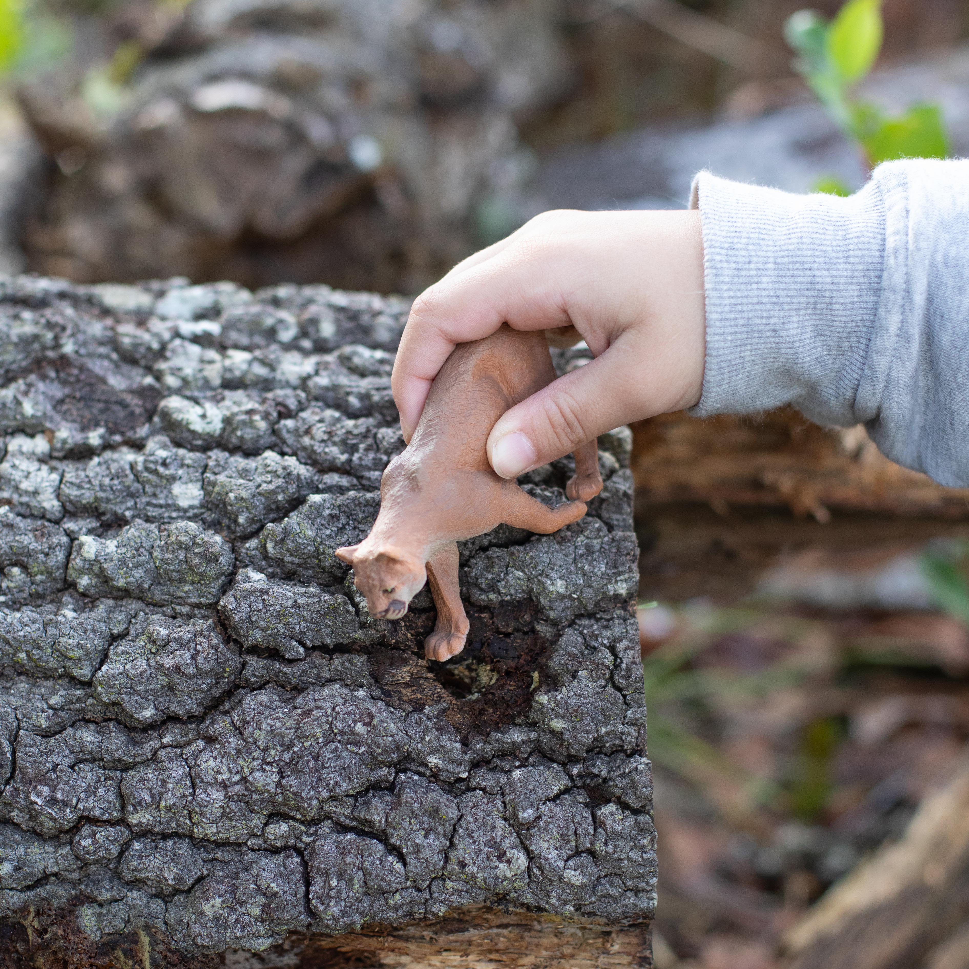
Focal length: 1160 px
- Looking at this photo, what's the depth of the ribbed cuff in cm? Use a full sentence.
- In camera coordinates, the ribbed cuff has a depth of 31.3 centimetres.
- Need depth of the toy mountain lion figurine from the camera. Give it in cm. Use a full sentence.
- The distance from the camera to the toy mountain lion figurine is 30.2 centimetres.
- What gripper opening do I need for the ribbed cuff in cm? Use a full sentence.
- Width-wise, the ribbed cuff comes in at 5.6 centimetres.
